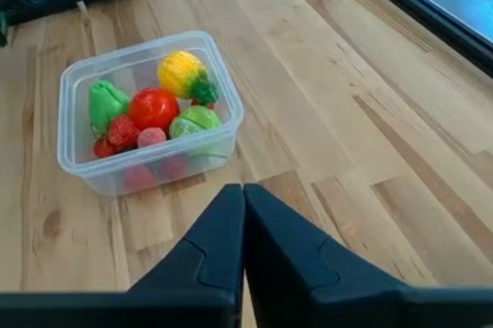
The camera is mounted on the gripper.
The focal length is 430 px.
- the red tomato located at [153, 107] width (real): 50 mm
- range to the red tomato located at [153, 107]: 432 mm
